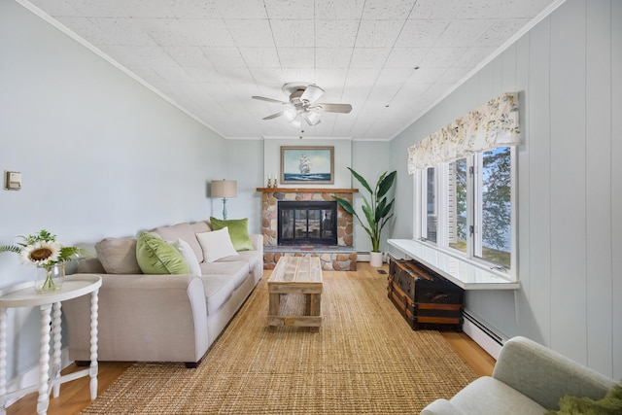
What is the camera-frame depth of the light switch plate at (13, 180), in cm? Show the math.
Edge pixels: (13, 171), (13, 190)
Actual size across the line of sight ≈ 11.8 cm
Apparent size = 190 − 171 = 19 px
Focal length ≈ 260 px
Depth = focal length × actual size ÷ apparent size = 260 × 11.8 ÷ 19 = 161.5 cm
